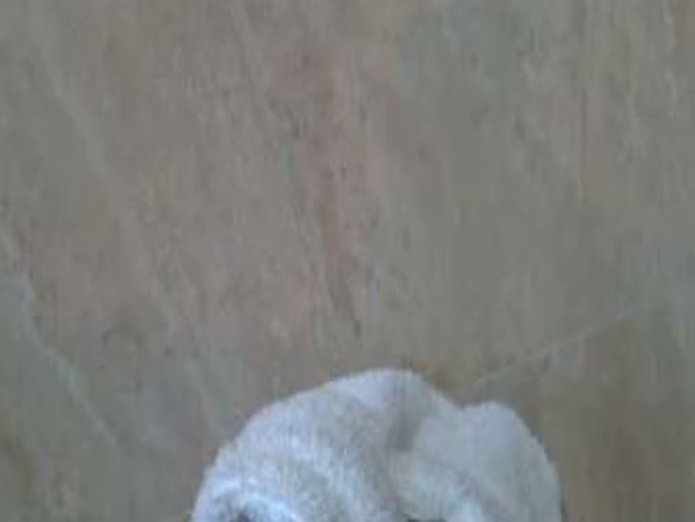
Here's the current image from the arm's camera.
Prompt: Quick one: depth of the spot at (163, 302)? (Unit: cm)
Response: 26.5

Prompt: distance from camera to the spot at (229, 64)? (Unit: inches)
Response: 9.0

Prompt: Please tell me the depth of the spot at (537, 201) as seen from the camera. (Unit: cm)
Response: 26.6

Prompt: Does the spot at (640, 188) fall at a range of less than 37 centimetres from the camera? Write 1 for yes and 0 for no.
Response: 1

